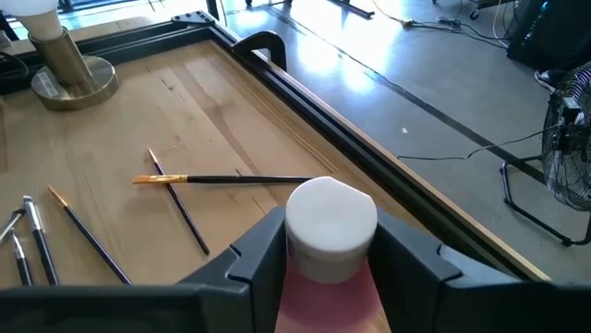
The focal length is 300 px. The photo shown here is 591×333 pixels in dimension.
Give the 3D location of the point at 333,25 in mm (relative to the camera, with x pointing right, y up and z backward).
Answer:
(282, 1233, -2613)

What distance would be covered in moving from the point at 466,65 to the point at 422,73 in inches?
15.02

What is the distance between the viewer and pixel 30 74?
1.356 feet

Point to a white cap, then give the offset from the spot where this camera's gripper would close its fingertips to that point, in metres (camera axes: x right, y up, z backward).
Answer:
[330,222], offset (-0.002, 0.003, 0.024)

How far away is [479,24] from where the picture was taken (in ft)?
8.61

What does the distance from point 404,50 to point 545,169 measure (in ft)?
4.61

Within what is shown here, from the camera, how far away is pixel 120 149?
0.34m

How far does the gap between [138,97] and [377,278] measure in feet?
1.38

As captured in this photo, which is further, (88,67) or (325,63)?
(325,63)

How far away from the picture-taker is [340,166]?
32.2 centimetres

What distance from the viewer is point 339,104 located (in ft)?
6.00

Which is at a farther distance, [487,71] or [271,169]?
[487,71]

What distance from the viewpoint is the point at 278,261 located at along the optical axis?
85 millimetres

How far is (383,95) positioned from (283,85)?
162.6 centimetres

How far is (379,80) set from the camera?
2.02m

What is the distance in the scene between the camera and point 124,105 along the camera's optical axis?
394 millimetres

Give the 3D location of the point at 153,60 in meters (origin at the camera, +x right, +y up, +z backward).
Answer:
(-0.237, 0.169, -0.476)

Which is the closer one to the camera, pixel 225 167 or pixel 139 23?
pixel 225 167
